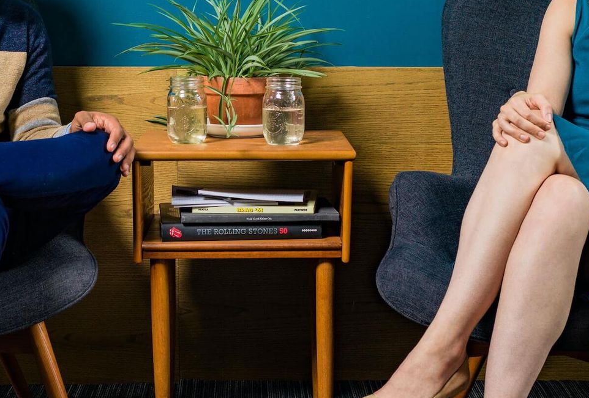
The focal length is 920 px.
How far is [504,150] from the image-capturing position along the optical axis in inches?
64.8

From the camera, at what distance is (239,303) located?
91.0 inches

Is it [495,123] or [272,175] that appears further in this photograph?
[272,175]

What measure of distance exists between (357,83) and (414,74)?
14cm

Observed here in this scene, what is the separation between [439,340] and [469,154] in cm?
59

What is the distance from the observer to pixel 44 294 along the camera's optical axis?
65.2 inches

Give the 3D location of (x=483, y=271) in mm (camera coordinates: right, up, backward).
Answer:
(318, -123, -1573)

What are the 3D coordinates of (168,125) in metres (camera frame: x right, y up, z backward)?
(-0.27, 0.16, -1.96)

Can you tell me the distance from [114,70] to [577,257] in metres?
1.19

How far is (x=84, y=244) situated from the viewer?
79.0 inches

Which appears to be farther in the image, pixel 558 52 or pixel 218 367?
pixel 218 367

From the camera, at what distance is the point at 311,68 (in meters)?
2.24

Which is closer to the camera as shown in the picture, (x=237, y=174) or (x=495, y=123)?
(x=495, y=123)

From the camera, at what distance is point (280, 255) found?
189 cm

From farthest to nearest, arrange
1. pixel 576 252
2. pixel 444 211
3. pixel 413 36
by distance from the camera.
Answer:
pixel 413 36 > pixel 444 211 > pixel 576 252

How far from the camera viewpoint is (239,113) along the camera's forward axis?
1988 mm

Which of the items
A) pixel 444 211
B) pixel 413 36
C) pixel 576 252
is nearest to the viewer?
pixel 576 252

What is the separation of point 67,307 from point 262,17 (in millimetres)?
886

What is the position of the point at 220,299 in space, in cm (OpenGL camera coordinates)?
(-19, -25, -231)

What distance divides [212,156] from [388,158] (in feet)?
1.96

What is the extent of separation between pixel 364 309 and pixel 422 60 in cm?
64

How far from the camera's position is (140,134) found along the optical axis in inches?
85.6

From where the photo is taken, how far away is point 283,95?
1896 mm
